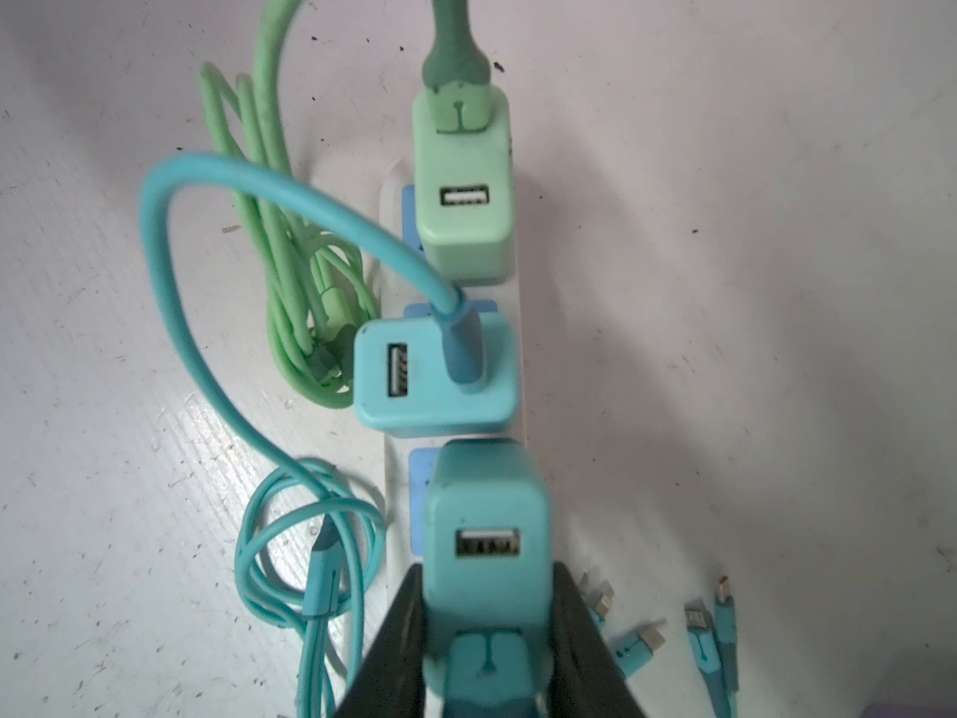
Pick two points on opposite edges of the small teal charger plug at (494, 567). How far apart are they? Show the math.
Actual size ≈ 2.5 cm
Opposite edges: (423, 567), (552, 567)
Size in the image = 552 - 423 = 129 px
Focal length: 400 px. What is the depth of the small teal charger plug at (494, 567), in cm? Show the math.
Depth = focal length · actual size / size in the image = 400 · 2.5 / 129 = 7.8 cm
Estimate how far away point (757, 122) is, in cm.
18.5
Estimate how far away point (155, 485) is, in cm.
16.4
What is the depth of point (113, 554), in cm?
16.1
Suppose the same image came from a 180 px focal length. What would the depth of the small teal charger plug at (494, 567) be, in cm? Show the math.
Depth = focal length · actual size / size in the image = 180 · 2.5 / 129 = 3.5 cm
